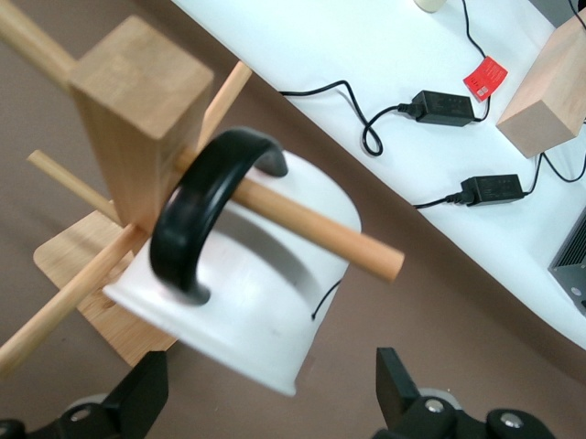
### How far left or right, up or down, and forward or back must the fingertips move to reach the mug located at (247, 302)? Roughly is fine.
1 cm to the left / 4 cm up / 3 cm back.

### How should the TCP move, along its own three axes, to reach the wooden rack located at (137, 101)? Roughly is fine.
3 cm to the left / 10 cm up / 7 cm back.

